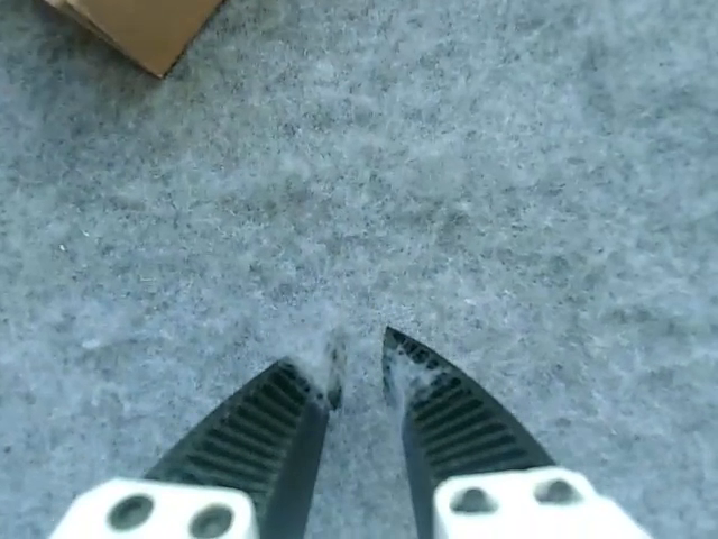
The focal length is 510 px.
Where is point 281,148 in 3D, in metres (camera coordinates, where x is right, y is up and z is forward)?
(-0.022, 0.034, 0.145)

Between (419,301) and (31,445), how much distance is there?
0.122 meters

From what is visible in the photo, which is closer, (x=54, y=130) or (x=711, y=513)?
(x=711, y=513)

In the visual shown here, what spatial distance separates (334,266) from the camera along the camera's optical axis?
0.460 feet

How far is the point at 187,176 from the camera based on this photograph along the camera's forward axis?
14.9 centimetres

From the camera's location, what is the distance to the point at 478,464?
0.086 m

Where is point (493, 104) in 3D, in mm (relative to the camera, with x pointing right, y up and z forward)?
(36, 44, 136)

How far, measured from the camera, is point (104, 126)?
15.5 cm

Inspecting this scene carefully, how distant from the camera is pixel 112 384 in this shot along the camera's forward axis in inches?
5.82

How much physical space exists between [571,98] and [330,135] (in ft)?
0.213

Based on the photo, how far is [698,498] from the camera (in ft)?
0.396

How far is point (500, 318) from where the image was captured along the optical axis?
0.132 meters

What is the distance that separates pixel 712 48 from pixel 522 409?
104 millimetres

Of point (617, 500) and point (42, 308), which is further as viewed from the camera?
point (42, 308)

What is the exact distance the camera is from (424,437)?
0.094m

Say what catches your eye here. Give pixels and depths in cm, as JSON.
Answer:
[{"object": "box", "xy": [135, 29], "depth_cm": 13.3}]

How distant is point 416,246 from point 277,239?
1.55 inches
